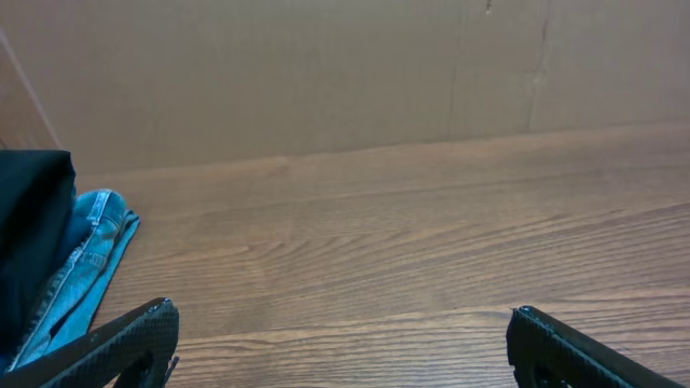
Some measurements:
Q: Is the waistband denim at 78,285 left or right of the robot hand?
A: Left.
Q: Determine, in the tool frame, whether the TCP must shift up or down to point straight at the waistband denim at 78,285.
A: Down.
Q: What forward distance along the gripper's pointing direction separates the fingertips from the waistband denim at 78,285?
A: Approximately 0.182 m.
